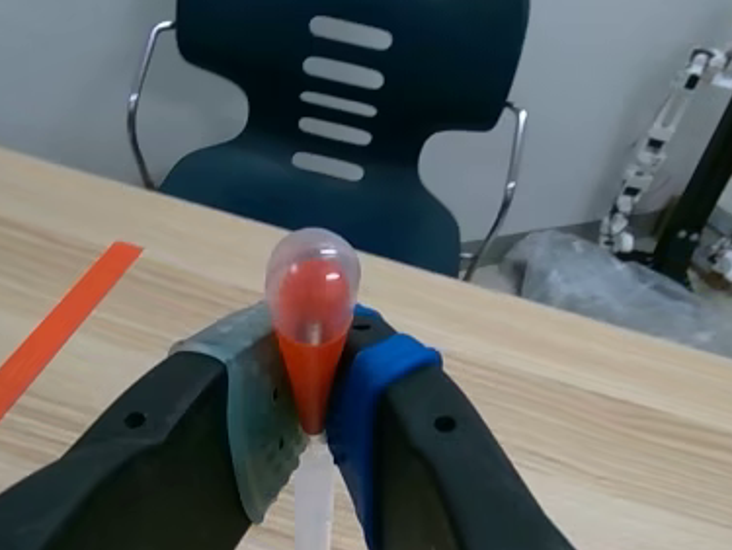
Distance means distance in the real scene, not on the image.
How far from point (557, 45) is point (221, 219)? Straight line: 1040 millimeters.
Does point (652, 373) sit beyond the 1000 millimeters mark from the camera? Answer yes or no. No.
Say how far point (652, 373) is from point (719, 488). I get 87 millimeters.
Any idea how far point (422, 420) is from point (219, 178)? Estimated: 1025 millimeters.
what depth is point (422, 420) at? About 87 millimeters.
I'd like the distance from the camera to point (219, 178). I'd say 1079 millimeters.
